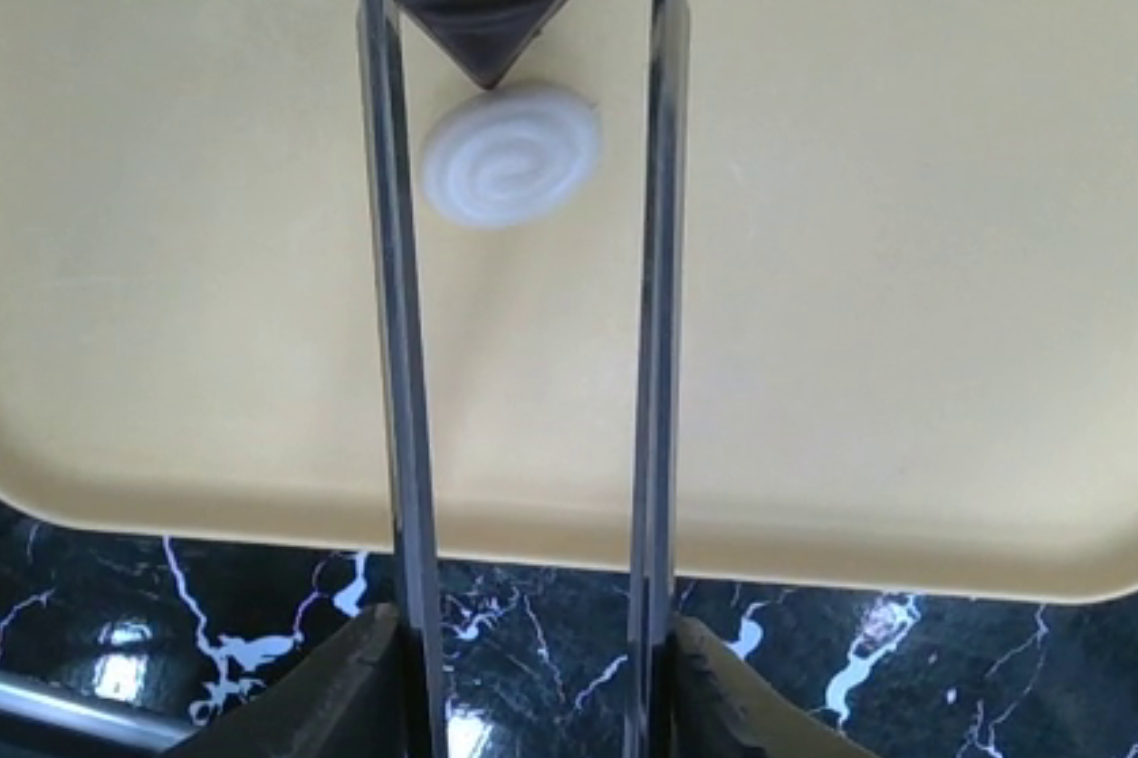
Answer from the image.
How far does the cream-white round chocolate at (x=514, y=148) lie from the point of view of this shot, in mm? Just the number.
213
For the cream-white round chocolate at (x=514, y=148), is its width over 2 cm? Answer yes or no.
Yes.
